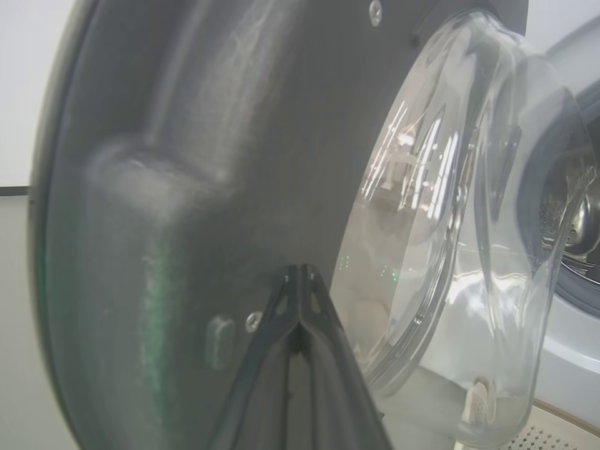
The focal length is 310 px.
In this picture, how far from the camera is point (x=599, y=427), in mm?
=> 415 mm
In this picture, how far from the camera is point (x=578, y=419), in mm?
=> 436 mm
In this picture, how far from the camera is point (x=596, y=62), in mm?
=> 331 mm
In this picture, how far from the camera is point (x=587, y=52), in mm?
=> 331 mm
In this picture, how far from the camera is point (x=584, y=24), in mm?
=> 320 mm
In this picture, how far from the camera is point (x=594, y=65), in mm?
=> 333 mm
